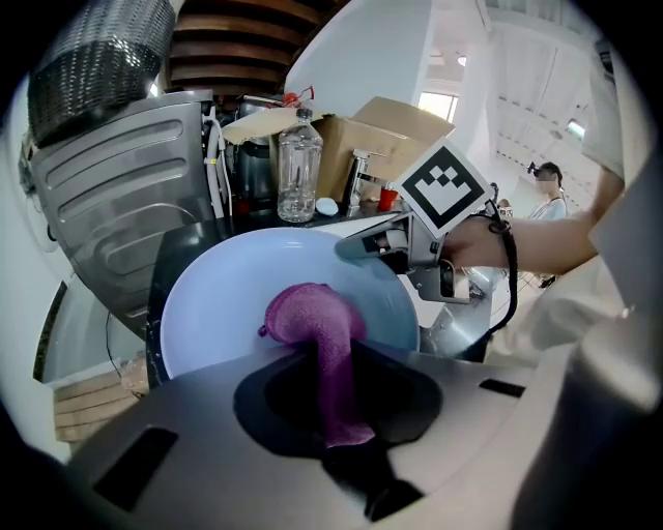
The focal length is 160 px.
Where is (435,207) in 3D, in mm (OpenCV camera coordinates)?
(88, -50, 116)

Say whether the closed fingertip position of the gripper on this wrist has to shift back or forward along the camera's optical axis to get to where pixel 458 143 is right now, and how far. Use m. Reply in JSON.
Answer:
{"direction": "back", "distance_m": 0.018}

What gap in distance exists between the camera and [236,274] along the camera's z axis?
0.621ft

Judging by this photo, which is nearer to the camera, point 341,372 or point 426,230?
point 341,372

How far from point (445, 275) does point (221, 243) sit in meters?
0.29

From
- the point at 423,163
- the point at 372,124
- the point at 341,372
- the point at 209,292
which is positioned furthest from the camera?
the point at 372,124

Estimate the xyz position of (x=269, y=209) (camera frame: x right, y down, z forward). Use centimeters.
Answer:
(-15.7, -13.7, 35.8)

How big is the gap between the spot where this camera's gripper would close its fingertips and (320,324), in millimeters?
32

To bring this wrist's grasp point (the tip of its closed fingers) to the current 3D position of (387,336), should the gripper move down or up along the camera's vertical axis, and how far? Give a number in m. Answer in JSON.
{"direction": "down", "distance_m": 0.031}

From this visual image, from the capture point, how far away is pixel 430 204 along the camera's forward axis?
0.12 m

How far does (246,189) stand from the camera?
3.697ft

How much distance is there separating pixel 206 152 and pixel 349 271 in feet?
1.53

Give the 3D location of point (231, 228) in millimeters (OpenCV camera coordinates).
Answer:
(-206, -74, 279)

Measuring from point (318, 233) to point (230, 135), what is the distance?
14.78 inches

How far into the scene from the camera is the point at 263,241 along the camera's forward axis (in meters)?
0.22

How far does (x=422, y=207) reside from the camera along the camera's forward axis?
0.12 m

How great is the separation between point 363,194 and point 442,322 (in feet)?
1.63

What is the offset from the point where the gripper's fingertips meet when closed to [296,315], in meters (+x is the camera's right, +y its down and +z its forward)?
(-0.032, -0.020, -0.010)

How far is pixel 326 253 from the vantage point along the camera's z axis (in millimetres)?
242

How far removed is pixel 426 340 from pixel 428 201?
171 millimetres

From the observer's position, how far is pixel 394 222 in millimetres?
154

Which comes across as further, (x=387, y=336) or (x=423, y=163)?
(x=387, y=336)

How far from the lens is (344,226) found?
397mm

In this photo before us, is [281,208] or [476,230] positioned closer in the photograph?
[476,230]

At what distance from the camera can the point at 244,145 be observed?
92.7 centimetres

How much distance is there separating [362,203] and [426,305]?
1.397ft

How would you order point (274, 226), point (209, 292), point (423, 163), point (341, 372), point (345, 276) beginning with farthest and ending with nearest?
point (274, 226) > point (345, 276) > point (209, 292) > point (423, 163) > point (341, 372)
